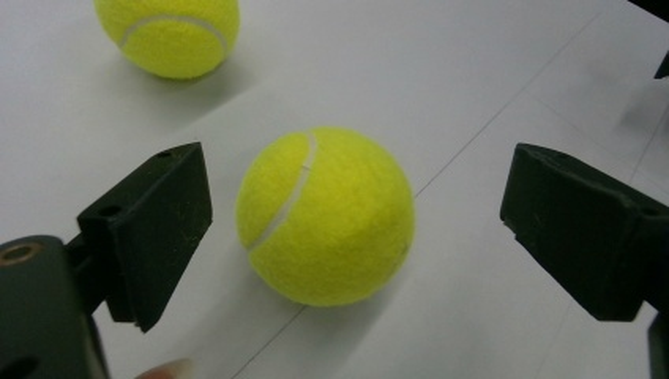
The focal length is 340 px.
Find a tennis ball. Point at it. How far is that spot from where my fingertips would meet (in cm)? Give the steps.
Where the fingertips would meet: at (349, 174), depth ≈ 10.8 cm
Tennis ball: at (325, 199), depth ≈ 10.1 cm
Ahead = object depth - fingertip depth = 10.1 - 10.8 = -0.7 cm
Right of the fingertips ≈ -0.7 cm
Down from the fingertips ≈ 0.8 cm
Distance = sqrt(ahead^2 + right^2 + down^2) = sqrt((-0.7)^2 + (-0.7)^2 + 0.8^2) = 1.3 cm
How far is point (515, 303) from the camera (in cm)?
16.6
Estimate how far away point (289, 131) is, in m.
0.191
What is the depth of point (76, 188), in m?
0.152
